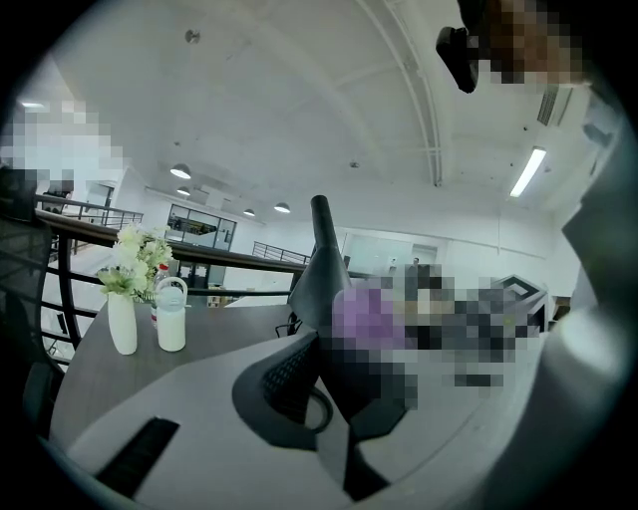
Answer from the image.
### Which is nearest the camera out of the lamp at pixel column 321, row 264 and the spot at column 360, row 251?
lamp at pixel column 321, row 264

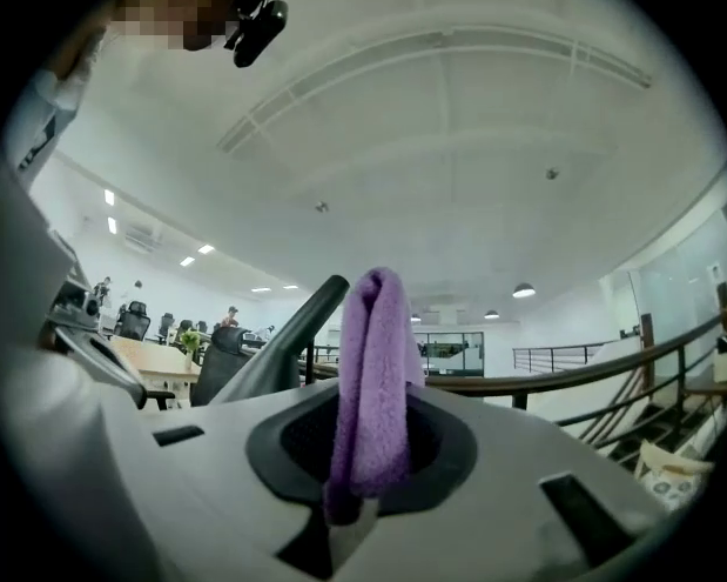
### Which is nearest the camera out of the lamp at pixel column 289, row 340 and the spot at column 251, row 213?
lamp at pixel column 289, row 340

